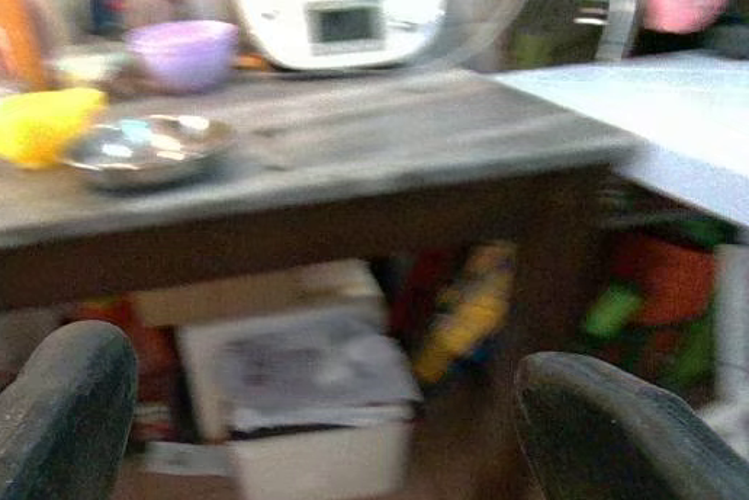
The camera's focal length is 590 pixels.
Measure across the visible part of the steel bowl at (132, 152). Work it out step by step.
Real size ~ 14.9 cm
Edges: (64, 160), (231, 142)
Apparent size = sqrt((231 - 64)**2 + (160 - 142)**2) = 168 px
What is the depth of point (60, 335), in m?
0.089
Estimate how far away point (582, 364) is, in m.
0.089
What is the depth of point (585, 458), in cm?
8.2
